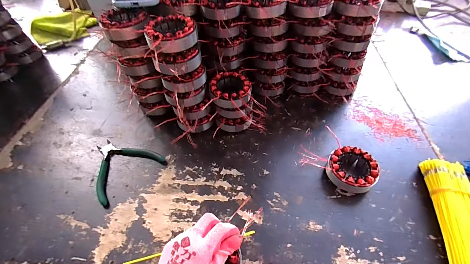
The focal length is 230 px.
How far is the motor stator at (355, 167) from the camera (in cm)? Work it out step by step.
Opposite edges: (324, 170), (379, 170)
Physical size across the view ≈ 10.6 cm
Size in pixels = 379 - 324 = 55 px
Depth = focal length × physical size / size in pixels = 230 × 10.6 / 55 = 44.3 cm
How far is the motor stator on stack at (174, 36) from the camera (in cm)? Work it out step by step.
Opposite edges: (144, 34), (197, 34)
Physical size across the view ≈ 9.4 cm
Size in pixels = 197 - 144 = 53 px
Depth = focal length × physical size / size in pixels = 230 × 9.4 / 53 = 40.8 cm
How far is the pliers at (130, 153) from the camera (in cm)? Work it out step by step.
Opposite edges: (100, 204), (165, 157)
Physical size across the view ≈ 16.5 cm
Size in pixels = √((165 - 100)² + (204 - 157)²) = 80 px
Depth = focal length × physical size / size in pixels = 230 × 16.5 / 80 = 47.4 cm
